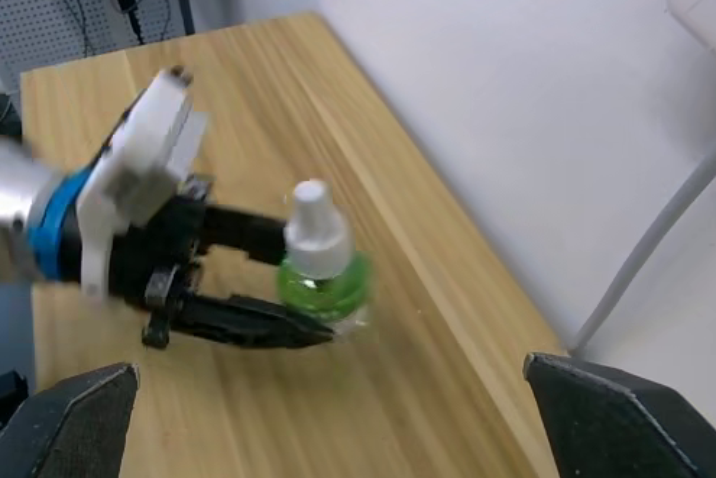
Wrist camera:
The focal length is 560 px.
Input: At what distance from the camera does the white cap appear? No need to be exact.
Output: approximately 24 centimetres
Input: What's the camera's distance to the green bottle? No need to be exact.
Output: approximately 25 centimetres
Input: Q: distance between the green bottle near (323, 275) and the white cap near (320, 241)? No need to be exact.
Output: approximately 2 centimetres
